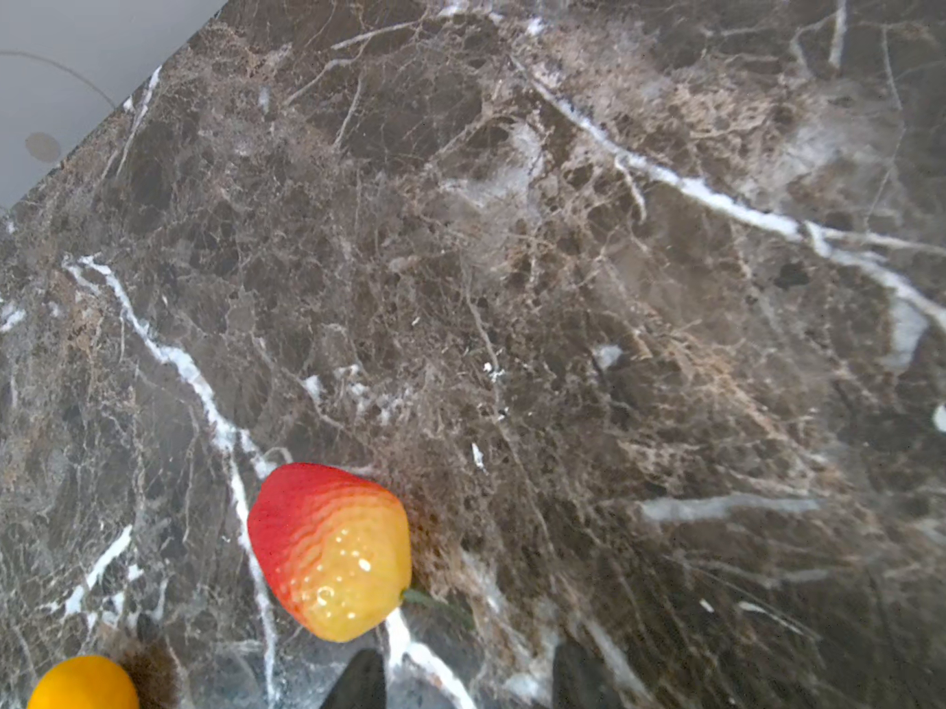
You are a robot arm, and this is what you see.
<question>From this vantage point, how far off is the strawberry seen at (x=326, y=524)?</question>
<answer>12.3 cm</answer>
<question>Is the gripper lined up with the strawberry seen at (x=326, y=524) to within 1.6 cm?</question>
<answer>nope</answer>
